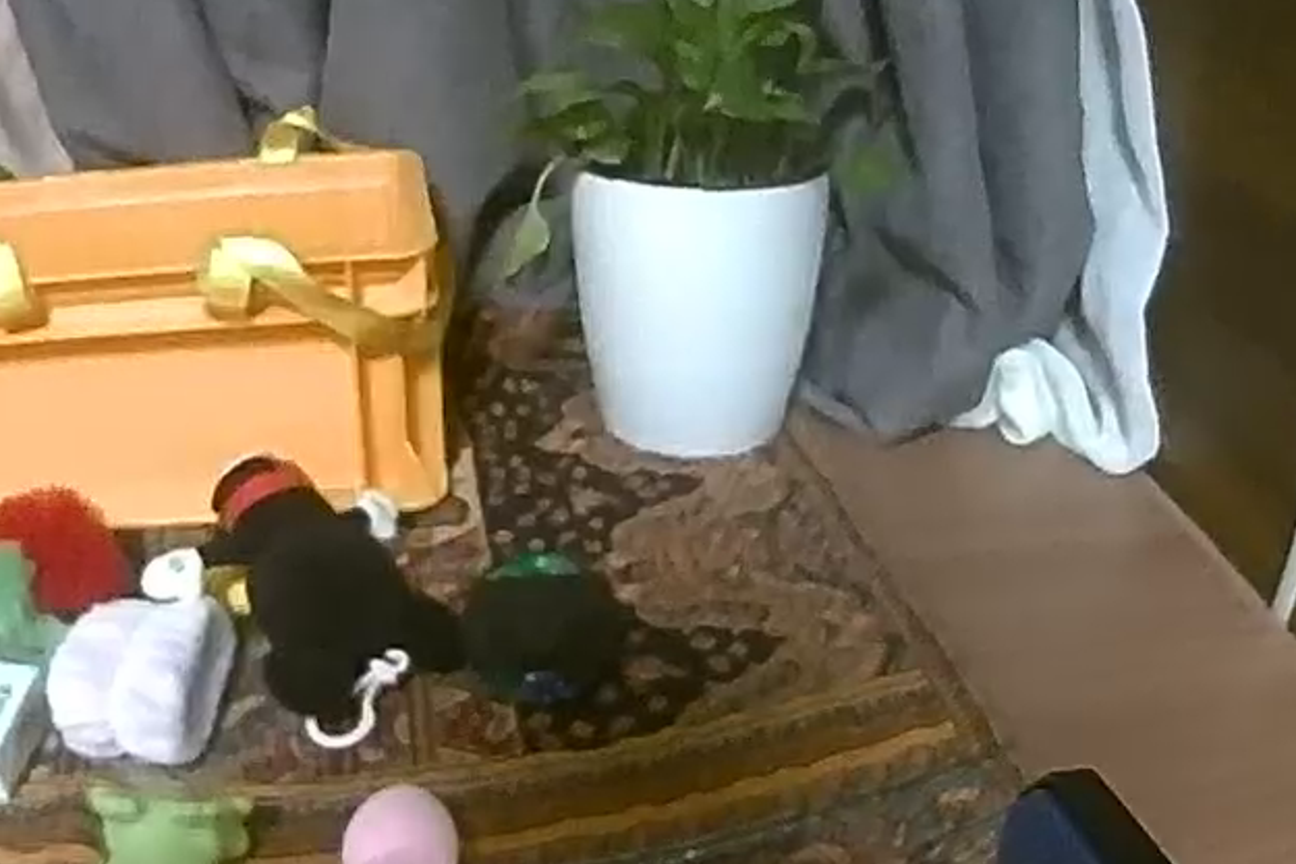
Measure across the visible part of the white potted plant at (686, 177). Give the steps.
Real size ≈ 17.0 cm
Endpoints: (523, 108), (824, 236)
Size in the image = √((824 − 523)² + (236 − 108)²) = 327 px
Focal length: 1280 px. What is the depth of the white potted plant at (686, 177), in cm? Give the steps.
Distance = focal length × real size / size in the image = 1280 × 17.0 / 327 = 66.5 cm
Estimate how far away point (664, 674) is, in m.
0.516
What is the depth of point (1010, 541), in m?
0.600
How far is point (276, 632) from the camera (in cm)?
50.5
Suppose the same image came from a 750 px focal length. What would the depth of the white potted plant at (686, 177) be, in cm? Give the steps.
Distance = focal length × real size / size in the image = 750 × 17.0 / 327 = 39.0 cm
